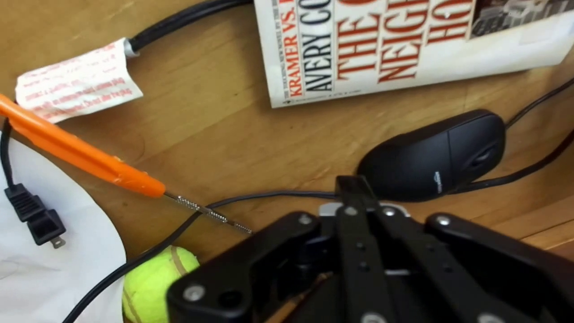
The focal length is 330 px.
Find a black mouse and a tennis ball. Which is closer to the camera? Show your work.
Black mouse: at (430, 157), depth ≈ 22.1 cm
Tennis ball: at (157, 282), depth ≈ 24.6 cm
Depths: 22.1 < 24.6
Answer: black mouse
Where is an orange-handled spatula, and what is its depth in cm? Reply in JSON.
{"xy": [80, 147], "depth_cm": 18.6}
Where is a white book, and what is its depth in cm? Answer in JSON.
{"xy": [394, 40], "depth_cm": 17.4}
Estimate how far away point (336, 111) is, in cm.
22.3
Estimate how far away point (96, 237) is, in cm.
26.2
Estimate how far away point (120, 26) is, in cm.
17.6
